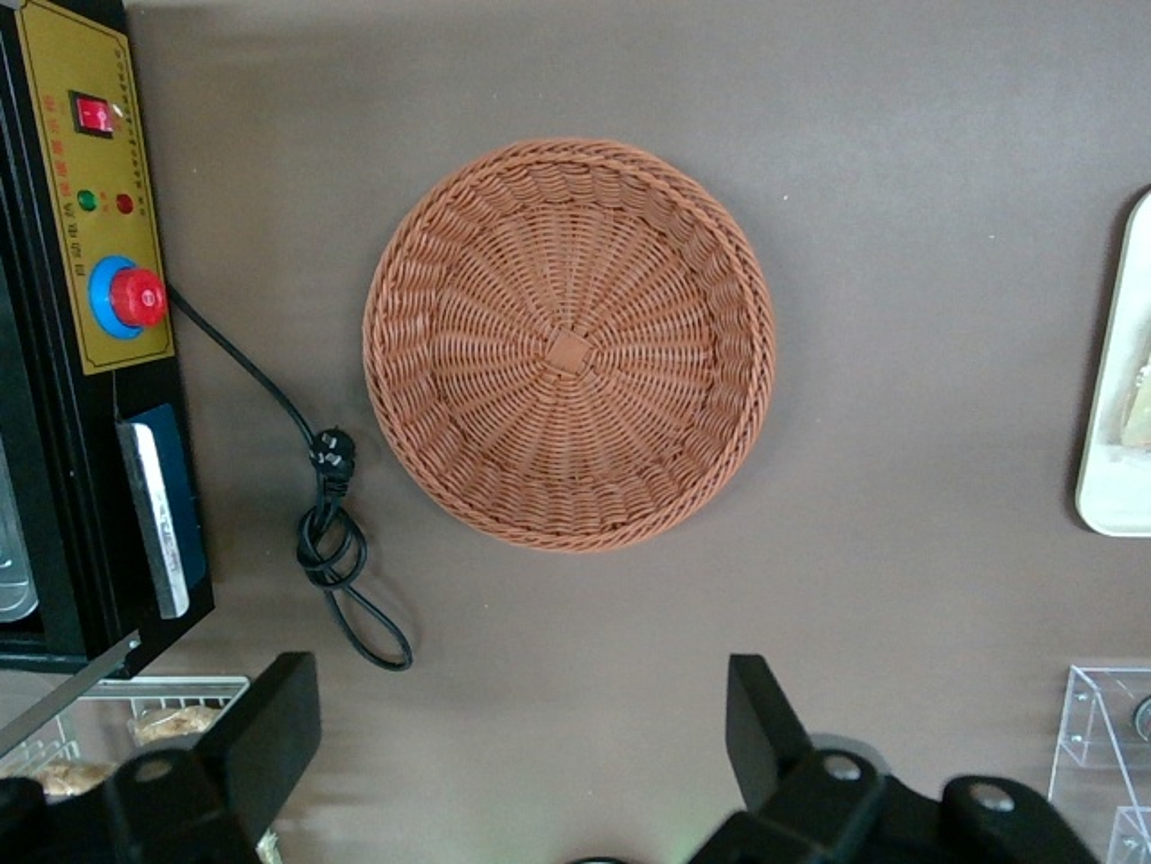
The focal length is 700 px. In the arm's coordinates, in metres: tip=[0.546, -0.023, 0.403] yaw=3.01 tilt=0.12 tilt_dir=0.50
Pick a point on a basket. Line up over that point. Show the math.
Basket: pixel (569, 328)
Spot straight below the gripper: (608, 392)
Error right in the picture ≈ -0.030 m
Error up in the picture ≈ 0.050 m
Picture right, in the arm's axes = (cos(yaw), sin(yaw)) = (cos(3.01), sin(3.01)) = (-0.991, 0.131)
Picture up, in the arm's axes = (-sin(yaw), cos(yaw)) = (-0.131, -0.991)
Move = error right · picture right + error up · picture up = -0.030 · (-0.991, 0.131) + 0.050 · (-0.131, -0.991) = (0.023, -0.053) m
Goal = tip + move = (0.546, -0.023) + (0.023, -0.053) = (0.569, -0.076) m
Distance to move = √(0.023² + (-0.053)²) = 0.058 m
Lined up to begin with (within 0.02 m)? 0.058 ≥ 0.02, so no
